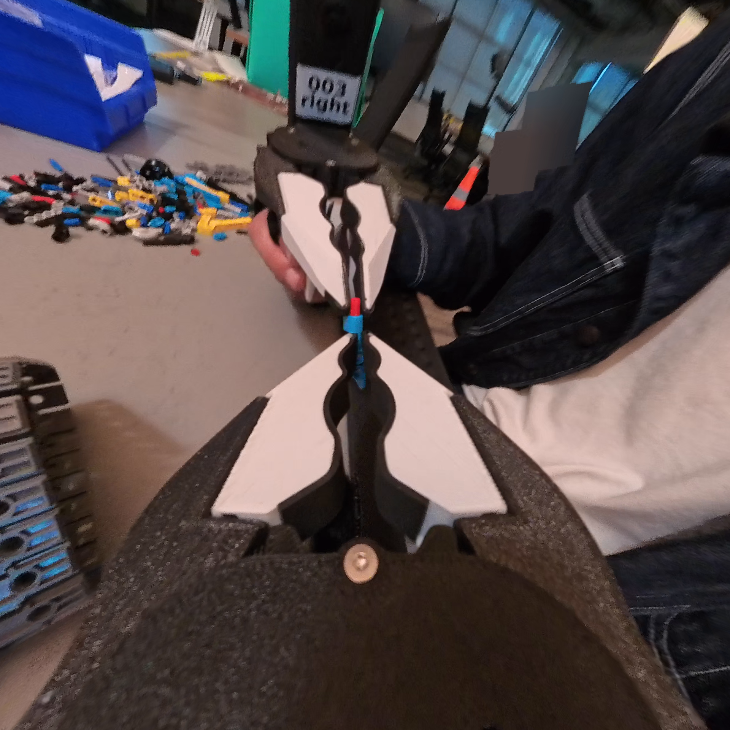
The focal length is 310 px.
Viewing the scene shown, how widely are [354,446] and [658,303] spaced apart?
23.9cm

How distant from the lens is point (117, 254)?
0.267 meters

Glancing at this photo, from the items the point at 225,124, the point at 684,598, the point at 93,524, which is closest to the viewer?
the point at 93,524

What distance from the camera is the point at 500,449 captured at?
0.077 m

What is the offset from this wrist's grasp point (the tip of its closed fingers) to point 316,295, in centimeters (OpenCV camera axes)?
(-4.0, -4.2, 10.0)

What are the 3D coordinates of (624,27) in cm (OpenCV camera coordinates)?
(361.7, -470.4, 427.0)

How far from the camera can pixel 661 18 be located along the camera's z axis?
3864mm

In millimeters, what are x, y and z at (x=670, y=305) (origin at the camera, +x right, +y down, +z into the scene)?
(218, -43, 219)

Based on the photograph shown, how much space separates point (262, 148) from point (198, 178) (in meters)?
0.283

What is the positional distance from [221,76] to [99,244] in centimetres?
103.7

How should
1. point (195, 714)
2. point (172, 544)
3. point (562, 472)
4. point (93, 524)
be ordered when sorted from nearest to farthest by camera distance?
point (195, 714) → point (172, 544) → point (93, 524) → point (562, 472)

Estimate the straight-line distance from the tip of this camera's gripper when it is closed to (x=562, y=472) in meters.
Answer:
0.215

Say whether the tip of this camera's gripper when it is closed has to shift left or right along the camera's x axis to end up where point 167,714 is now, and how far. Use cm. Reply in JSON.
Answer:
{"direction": "left", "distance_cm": 2.4}

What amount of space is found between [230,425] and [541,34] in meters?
7.482

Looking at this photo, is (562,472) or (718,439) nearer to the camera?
(718,439)

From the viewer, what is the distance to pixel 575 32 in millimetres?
4683

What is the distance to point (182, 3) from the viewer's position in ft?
7.614

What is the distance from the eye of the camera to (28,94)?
32.4 centimetres

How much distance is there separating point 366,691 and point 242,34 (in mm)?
3033

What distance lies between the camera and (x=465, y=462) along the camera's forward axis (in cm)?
7.4

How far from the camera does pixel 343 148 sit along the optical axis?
0.677ft

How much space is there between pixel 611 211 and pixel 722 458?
0.188 metres

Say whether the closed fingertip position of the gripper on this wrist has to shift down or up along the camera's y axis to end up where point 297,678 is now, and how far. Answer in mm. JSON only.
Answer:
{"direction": "down", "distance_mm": 55}

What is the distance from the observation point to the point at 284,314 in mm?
290

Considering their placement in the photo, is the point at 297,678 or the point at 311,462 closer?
the point at 297,678

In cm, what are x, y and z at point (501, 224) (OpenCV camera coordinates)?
(16.2, -16.7, 36.4)

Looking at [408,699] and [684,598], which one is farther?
[684,598]
